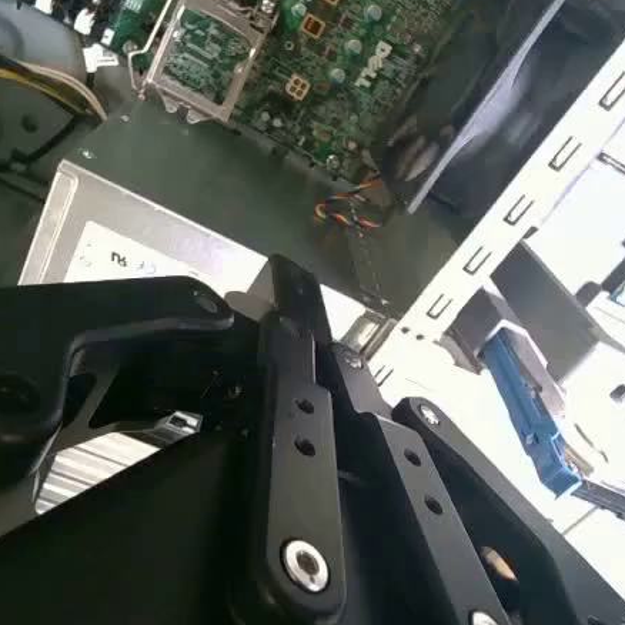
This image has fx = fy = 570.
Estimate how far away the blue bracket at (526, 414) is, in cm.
31.7
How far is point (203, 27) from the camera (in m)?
0.305
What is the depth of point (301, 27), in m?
0.303
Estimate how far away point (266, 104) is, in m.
0.325
